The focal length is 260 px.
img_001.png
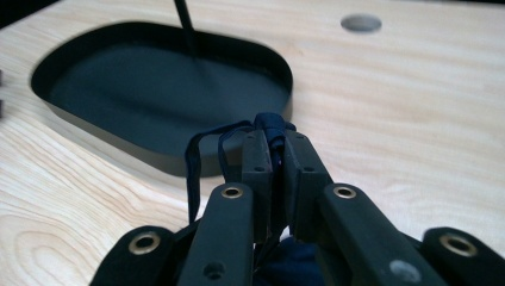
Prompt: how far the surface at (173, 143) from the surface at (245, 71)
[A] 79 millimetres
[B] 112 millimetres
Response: [B] 112 millimetres

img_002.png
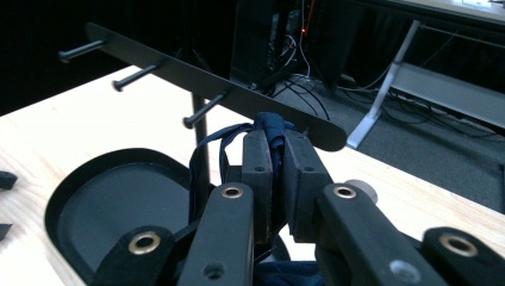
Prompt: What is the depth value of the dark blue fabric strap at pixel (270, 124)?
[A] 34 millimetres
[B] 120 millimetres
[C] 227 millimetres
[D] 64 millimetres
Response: [B] 120 millimetres

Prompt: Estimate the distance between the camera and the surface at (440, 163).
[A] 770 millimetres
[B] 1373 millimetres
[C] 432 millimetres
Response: [B] 1373 millimetres

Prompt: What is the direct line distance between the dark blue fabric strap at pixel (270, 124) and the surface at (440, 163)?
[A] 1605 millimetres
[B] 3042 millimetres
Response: [A] 1605 millimetres

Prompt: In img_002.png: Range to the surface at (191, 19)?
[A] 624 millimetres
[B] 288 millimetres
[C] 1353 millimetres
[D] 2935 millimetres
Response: [C] 1353 millimetres

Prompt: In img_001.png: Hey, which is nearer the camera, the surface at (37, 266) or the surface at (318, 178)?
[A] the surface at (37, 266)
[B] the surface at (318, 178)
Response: [B] the surface at (318, 178)

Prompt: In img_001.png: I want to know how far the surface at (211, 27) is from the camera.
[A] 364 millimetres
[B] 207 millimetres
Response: [A] 364 millimetres

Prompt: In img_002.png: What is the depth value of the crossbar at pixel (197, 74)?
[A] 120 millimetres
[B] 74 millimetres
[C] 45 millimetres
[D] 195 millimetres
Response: [D] 195 millimetres

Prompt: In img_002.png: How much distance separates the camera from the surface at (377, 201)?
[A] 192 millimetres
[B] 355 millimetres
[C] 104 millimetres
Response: [B] 355 millimetres

